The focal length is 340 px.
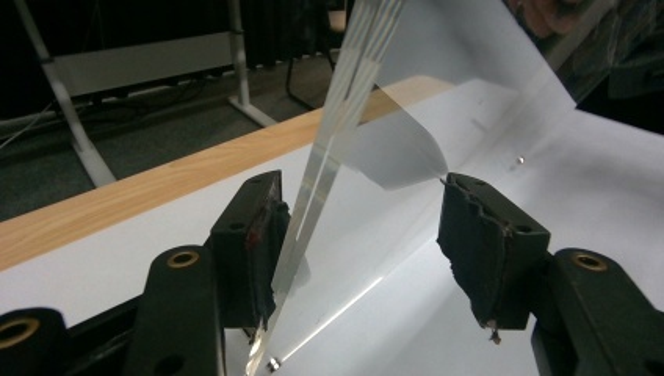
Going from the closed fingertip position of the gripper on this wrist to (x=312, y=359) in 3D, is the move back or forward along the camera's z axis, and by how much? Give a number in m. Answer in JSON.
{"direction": "forward", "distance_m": 0.076}

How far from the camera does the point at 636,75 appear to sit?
0.760 feet

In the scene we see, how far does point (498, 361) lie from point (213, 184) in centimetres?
25.4

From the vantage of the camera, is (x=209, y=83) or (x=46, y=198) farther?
(x=209, y=83)

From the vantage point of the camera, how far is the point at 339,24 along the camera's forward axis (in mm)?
1722

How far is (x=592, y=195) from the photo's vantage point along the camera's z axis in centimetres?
32.7

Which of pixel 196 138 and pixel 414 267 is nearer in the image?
pixel 414 267

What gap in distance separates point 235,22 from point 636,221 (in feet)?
5.666

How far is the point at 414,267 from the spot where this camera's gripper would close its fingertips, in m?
0.151

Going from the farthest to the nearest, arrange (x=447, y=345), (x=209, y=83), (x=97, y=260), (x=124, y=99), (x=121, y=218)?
(x=209, y=83)
(x=124, y=99)
(x=121, y=218)
(x=97, y=260)
(x=447, y=345)

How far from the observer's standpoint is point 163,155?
150.3 cm

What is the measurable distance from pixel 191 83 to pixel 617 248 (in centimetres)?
223.0

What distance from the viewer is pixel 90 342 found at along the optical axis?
0.202 ft

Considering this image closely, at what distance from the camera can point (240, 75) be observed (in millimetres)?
1759

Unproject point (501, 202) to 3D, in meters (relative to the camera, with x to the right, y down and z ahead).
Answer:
(0.043, 0.004, 0.085)

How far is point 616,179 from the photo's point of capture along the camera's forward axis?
0.351 m

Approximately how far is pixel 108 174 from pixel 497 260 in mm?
1522

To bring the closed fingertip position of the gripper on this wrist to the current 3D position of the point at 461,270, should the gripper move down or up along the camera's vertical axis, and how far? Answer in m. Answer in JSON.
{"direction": "down", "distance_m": 0.020}

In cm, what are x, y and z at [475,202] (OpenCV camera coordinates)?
(3.6, 0.4, 8.6)

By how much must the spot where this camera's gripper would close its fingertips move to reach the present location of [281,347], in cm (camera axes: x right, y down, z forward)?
(-3.8, 8.7, 7.8)

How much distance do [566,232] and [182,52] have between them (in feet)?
5.636

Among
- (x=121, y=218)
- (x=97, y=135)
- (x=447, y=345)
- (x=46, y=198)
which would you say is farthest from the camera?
(x=97, y=135)

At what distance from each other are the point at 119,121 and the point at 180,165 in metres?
1.657

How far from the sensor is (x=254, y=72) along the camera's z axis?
2.359 metres

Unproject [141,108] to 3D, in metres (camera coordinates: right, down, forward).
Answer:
(-1.020, -0.426, 1.812)

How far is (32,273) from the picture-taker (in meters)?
0.222
